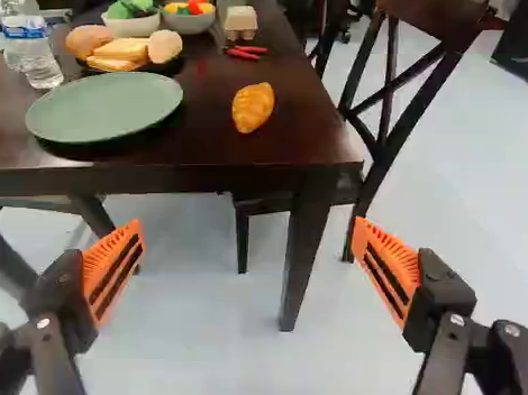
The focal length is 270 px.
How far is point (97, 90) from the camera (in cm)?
49.5
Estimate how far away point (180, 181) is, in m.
0.373
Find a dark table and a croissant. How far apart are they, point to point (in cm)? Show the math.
Dark table: pixel (202, 141), depth ≈ 39.8 cm
Croissant: pixel (253, 108), depth ≈ 41.1 cm
Offset across the image ≈ 9.2 cm
Depth offset = 41.1 - 39.8 = 1.3 cm
Straight-line distance = √(offset across the image² + depth offset²) = √(9.2² + 1.3²) = 9.3 cm
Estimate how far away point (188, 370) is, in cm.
76.1
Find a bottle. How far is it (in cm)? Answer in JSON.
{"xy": [32, 39], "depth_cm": 46.3}
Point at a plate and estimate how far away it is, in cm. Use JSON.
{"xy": [107, 108], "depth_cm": 45.4}
